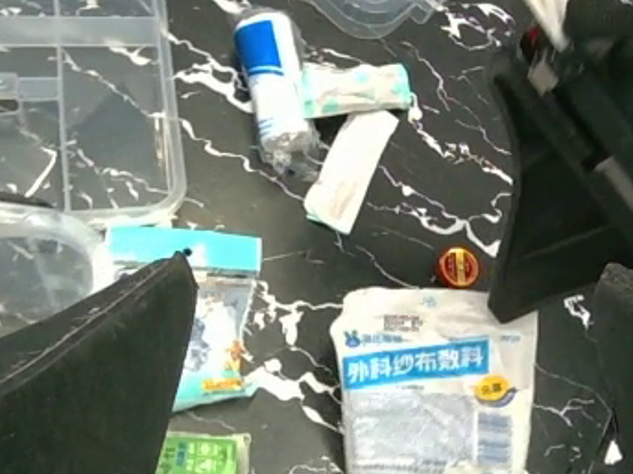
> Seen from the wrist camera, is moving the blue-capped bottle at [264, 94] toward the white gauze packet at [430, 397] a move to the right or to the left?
right
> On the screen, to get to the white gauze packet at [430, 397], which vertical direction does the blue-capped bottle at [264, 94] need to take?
down
